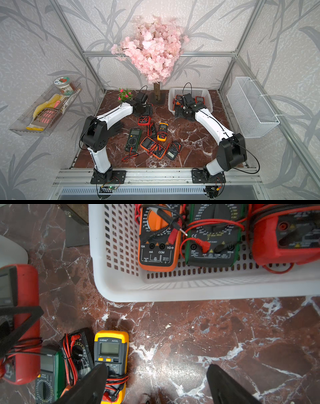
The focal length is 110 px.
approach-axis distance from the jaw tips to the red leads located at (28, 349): 0.073 metres
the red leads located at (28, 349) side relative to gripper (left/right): left
